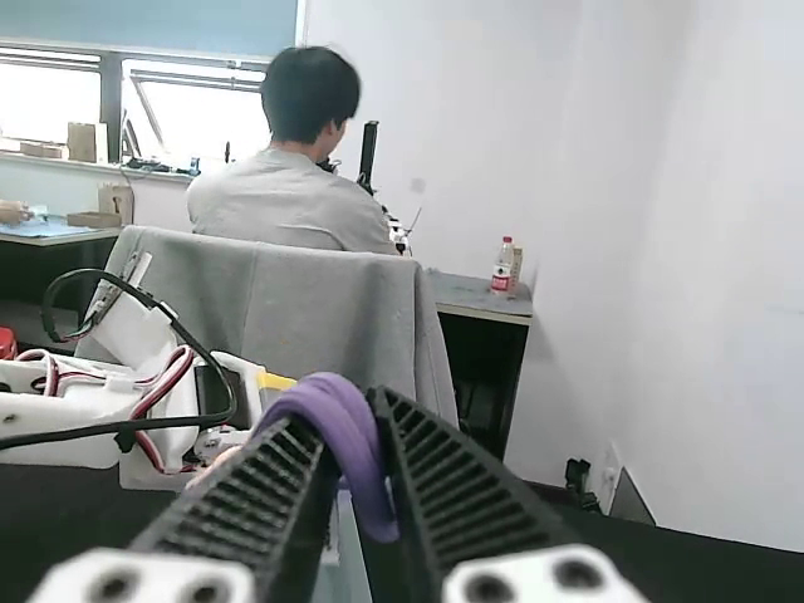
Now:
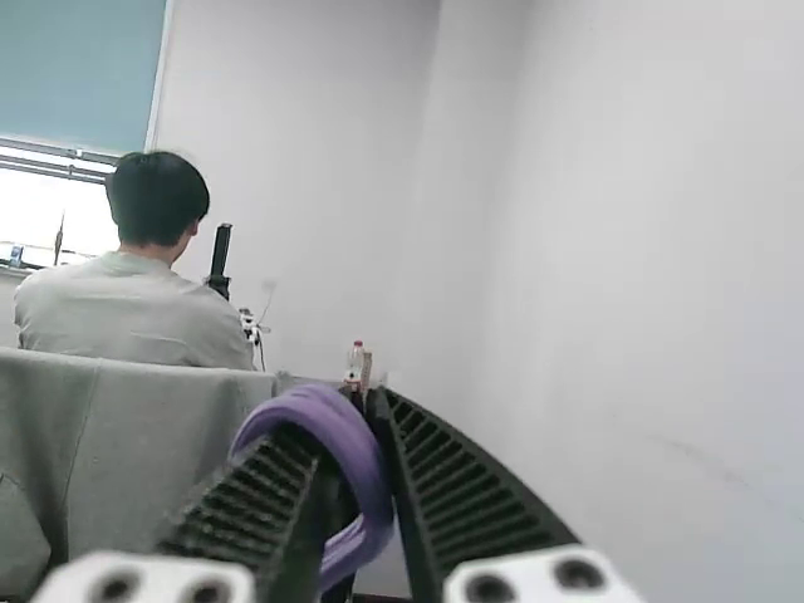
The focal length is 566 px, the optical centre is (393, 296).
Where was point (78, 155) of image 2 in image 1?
[237, 65]
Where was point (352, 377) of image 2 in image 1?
[501, 273]
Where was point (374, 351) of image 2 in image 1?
[524, 247]
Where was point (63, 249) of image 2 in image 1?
[231, 158]
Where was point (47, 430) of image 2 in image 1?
[219, 305]
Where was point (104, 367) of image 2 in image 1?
[262, 249]
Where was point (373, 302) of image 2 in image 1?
[523, 196]
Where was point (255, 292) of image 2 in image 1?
[403, 190]
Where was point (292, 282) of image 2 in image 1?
[438, 178]
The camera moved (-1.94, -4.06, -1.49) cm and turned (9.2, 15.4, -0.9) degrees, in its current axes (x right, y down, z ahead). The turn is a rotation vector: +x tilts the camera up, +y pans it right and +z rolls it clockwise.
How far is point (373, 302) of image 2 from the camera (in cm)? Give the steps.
In image 1: (523, 196)
Lens distortion: small
Without the rotation = (523, 196) rotated by (-9.2, -15.4, 0.9) degrees = (368, 291)
Shift in y = 291 - 302 = -11 px
Pixels from centre = 291 - 296 = -5 px
Depth = (focal length * move down - pixels from centre * move ahead) / shift = (566 * (-4.06) - (-5) * (-1.49)) / (-11) = (-2297.96 - 7.45) / (-11) = -2305.41 / (-11) = 209.6 cm
